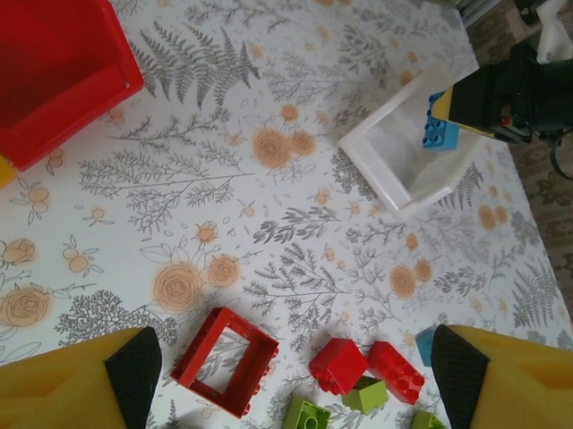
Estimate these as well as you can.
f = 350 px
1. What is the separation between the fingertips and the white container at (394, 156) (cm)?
41.4 centimeters
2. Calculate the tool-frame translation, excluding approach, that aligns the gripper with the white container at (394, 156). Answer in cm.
13.7 centimeters to the right / 6.2 centimeters down
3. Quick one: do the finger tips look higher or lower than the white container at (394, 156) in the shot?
lower
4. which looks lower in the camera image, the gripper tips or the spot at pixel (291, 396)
the spot at pixel (291, 396)
